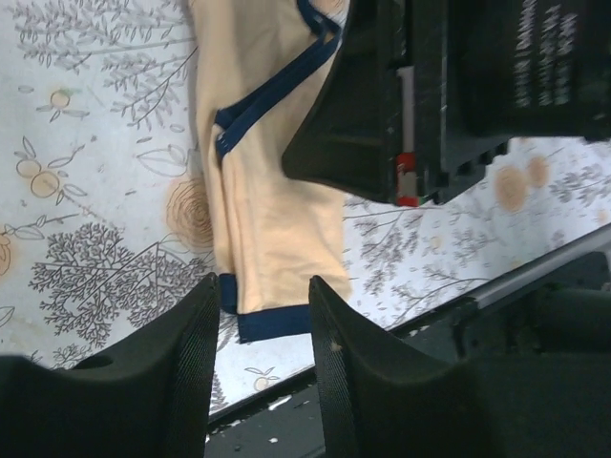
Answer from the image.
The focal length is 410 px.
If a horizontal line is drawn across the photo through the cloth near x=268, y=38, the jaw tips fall below it.
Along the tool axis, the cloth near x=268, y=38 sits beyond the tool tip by 14.3 cm.
